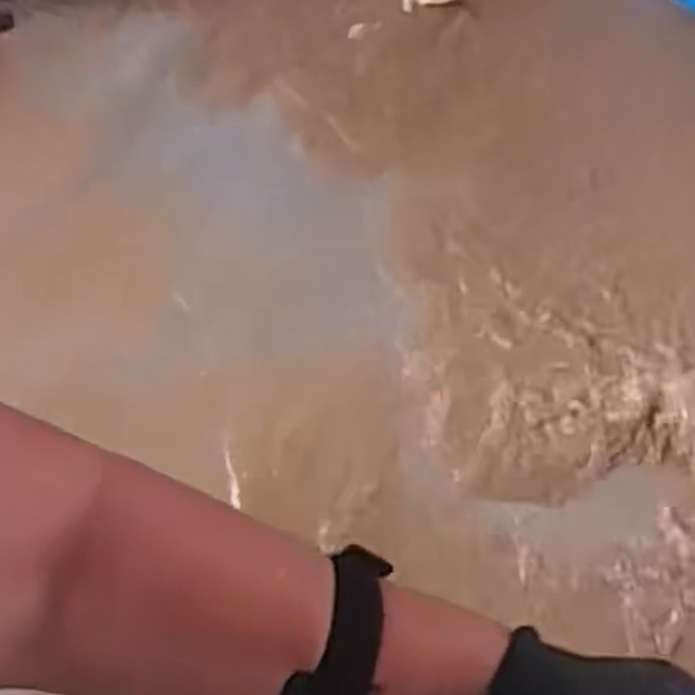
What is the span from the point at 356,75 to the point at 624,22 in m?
0.45

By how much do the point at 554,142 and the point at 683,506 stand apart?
1.815 ft

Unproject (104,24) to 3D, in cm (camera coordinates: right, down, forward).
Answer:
(-39.8, -53.2, 151.2)

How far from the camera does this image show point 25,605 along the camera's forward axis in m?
0.32

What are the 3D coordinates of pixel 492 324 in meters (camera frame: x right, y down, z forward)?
(0.200, -0.034, 1.358)

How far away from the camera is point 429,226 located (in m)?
1.40

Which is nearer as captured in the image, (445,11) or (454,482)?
(454,482)

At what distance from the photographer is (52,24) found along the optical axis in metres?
1.52

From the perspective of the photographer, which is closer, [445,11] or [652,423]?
[652,423]

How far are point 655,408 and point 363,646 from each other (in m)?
1.03

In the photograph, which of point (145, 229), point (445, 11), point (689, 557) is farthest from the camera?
point (445, 11)

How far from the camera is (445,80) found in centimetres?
148.5

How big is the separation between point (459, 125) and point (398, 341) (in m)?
0.36

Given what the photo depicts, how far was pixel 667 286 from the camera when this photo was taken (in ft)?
4.64

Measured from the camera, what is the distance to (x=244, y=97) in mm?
1458

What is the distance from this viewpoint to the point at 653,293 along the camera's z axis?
4.618ft

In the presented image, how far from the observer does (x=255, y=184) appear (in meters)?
1.42

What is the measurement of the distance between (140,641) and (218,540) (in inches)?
1.74

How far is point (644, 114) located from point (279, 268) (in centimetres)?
62.8

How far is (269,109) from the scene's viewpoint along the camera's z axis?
57.23 inches

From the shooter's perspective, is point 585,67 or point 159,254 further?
point 585,67

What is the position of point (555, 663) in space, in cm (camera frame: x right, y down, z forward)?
(8.2, 12.5, 40.0)

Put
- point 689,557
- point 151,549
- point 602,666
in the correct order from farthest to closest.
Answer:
point 689,557 → point 602,666 → point 151,549
